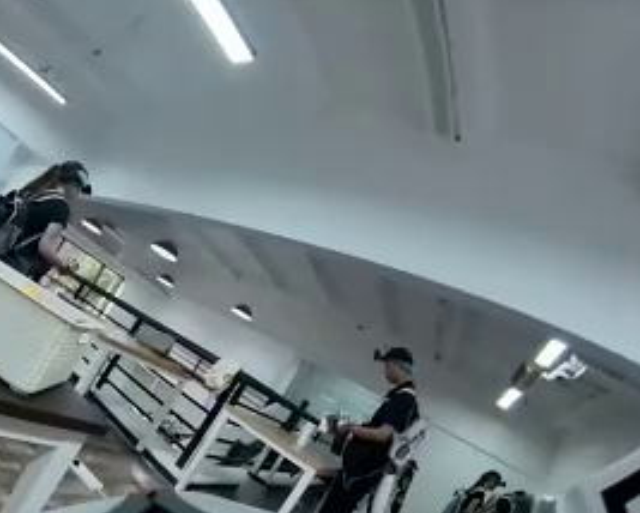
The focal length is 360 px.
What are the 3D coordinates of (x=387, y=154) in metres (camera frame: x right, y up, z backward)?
(0.597, 0.868, -3.360)

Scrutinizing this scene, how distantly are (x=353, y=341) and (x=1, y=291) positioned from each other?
4.985 meters

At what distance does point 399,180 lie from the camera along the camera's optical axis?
322.7cm

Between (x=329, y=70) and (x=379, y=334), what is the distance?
10.807ft

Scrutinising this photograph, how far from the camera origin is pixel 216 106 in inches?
164.92

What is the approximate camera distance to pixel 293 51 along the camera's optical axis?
3.248m

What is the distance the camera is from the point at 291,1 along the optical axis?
2792 mm

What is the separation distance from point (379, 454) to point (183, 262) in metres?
3.723

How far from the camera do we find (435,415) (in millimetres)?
5183

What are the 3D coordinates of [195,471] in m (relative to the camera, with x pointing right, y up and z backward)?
(-0.805, -1.582, -2.286)

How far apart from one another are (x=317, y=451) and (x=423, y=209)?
6.744ft

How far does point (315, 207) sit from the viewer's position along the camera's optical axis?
3.328 metres

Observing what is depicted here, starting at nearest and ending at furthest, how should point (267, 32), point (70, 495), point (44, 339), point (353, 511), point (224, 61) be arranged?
point (44, 339)
point (70, 495)
point (353, 511)
point (267, 32)
point (224, 61)

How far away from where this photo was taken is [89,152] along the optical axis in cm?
497.9

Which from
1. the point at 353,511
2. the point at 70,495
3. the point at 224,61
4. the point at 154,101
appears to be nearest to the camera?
the point at 70,495

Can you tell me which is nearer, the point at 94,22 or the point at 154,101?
the point at 94,22

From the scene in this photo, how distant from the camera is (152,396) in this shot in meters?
2.944

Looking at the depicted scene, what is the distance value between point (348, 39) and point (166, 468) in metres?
3.674

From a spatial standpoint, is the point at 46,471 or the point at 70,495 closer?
the point at 46,471

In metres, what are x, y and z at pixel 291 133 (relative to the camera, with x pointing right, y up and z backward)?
(-0.239, 1.246, -3.772)

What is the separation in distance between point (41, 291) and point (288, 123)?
354.3 cm

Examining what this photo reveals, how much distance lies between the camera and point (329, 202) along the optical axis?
3.314m

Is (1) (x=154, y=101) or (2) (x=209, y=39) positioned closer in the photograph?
(2) (x=209, y=39)
